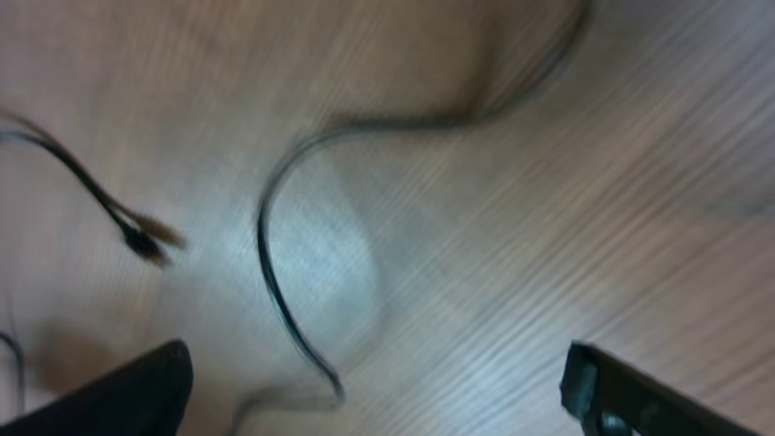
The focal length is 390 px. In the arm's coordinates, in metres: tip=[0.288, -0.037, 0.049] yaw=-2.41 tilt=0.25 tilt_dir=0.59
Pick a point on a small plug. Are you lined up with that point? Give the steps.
Small plug: pixel (143, 246)
Spot straight below the gripper: (421, 254)
Gap right in the image ~ -0.132 m
Gap up in the image ~ -0.016 m (measured parallel to the ground, though from here the point appears above the landing spot)
Image right, in the arm's axes = (cos(yaw), sin(yaw)) = (cos(-2.41), sin(-2.41)) = (-0.744, -0.668)
Image up, in the arm's axes = (-sin(yaw), cos(yaw)) = (0.668, -0.744)
Move = gap right * image right + gap up * image up = -0.132 * (-0.744, -0.668) + (-0.016) * (0.668, -0.744) = (0.088, 0.100) m
Target = tip + move = (0.288, -0.037) + (0.088, 0.100) = (0.376, 0.063) m
Length of the move = sqrt(0.088**2 + 0.100**2) = 0.133 m
Lined up (within 0.02 m)? 0.133 >= 0.02, so no
